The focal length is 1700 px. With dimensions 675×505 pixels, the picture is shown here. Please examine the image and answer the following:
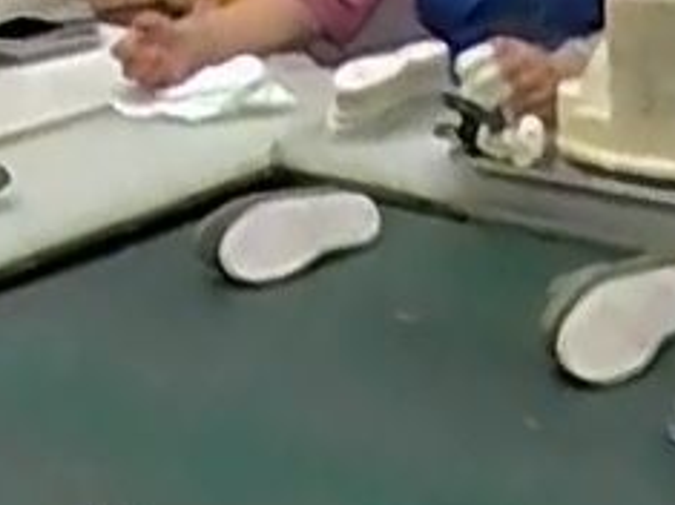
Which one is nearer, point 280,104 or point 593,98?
point 593,98

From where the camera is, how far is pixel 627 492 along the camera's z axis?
102.8 cm

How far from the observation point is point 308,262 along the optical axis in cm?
149.5

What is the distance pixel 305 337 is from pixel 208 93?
1.839ft

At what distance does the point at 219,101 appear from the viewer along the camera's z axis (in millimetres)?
1821

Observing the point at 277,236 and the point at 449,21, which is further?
the point at 449,21

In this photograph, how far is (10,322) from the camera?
135.2 cm

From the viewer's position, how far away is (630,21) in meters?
1.46

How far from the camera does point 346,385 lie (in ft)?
4.02

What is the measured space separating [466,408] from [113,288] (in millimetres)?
369

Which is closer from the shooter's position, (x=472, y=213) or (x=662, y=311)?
(x=662, y=311)

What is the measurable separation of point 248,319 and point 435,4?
0.78m

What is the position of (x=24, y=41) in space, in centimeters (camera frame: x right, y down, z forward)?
(-38.7, -26.1, 209.7)

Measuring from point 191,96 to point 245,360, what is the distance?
60.9 centimetres

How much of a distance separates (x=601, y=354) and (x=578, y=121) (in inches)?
16.25

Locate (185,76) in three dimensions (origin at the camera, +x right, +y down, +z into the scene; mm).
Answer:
(-164, -189, 1824)

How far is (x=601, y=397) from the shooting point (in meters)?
1.21

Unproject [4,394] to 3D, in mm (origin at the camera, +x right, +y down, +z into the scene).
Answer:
(-230, 98, 1161)

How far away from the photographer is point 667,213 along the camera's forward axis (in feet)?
4.96

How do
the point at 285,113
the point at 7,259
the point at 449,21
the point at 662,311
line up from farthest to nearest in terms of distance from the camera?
the point at 449,21 → the point at 285,113 → the point at 7,259 → the point at 662,311

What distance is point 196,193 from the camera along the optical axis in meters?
1.56

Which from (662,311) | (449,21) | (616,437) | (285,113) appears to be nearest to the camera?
(616,437)

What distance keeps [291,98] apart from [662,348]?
2.158ft
